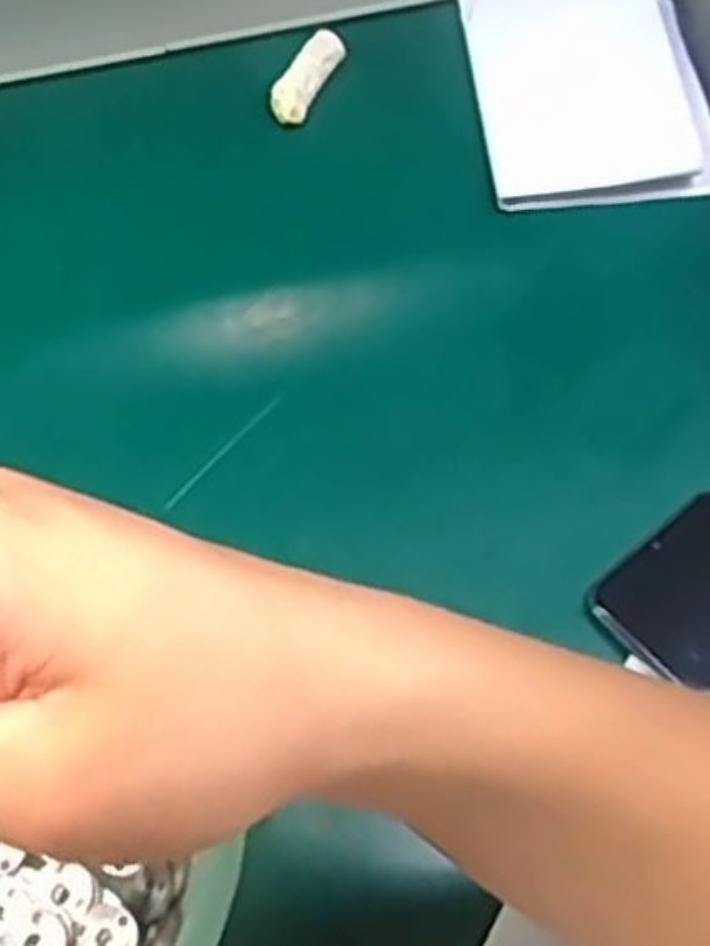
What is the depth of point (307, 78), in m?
0.61
